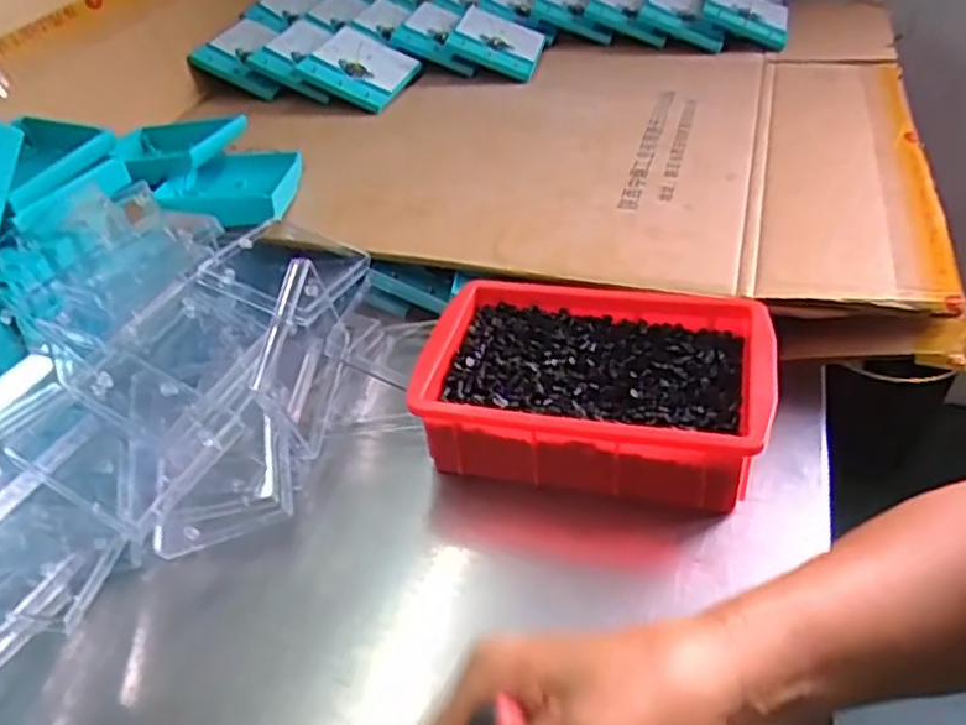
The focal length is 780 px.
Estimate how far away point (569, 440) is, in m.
0.459
